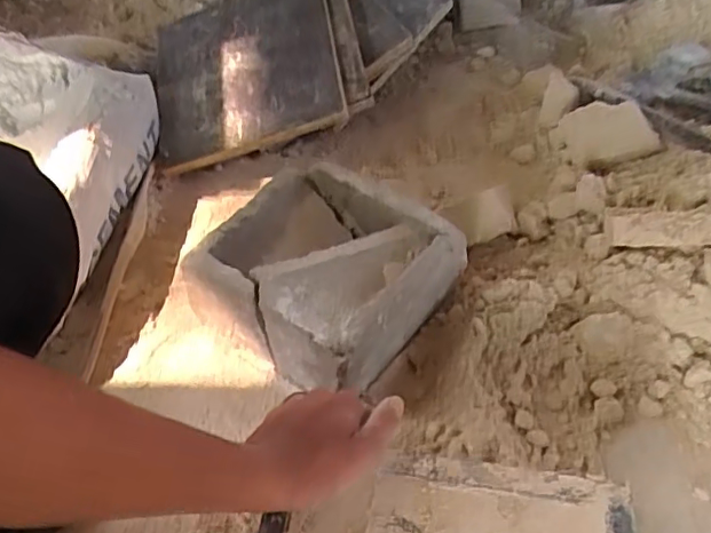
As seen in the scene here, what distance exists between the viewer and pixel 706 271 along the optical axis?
599 mm

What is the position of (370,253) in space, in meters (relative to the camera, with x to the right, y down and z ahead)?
(0.014, -0.013, 0.625)

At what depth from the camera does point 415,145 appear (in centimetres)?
82.7

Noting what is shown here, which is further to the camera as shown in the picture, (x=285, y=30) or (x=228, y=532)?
(x=285, y=30)

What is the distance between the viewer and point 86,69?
0.762 m

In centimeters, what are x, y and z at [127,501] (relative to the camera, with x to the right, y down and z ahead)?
(-11.3, 11.7, 31.7)

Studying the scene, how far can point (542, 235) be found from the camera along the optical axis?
0.724m

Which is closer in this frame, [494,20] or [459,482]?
[459,482]

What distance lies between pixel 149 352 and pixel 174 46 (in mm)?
450

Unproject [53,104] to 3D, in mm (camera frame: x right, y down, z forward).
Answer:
(-368, -197, 774)

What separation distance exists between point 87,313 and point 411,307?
35.2cm

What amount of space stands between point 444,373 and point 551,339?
10.9 cm

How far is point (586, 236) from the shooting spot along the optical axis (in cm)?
71.9

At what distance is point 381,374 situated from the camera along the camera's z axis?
62.7 cm

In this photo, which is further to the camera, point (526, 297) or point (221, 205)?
point (221, 205)

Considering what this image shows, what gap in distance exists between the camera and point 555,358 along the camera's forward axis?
624 mm

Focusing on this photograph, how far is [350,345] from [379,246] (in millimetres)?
128

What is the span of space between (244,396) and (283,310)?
10.8cm

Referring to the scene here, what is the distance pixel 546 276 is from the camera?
654mm

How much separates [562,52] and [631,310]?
530 mm

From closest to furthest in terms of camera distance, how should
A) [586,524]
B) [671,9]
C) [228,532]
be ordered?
[586,524] < [228,532] < [671,9]

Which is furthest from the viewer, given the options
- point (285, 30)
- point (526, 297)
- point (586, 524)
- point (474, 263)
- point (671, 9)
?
point (671, 9)

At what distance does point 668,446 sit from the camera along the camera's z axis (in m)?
0.586
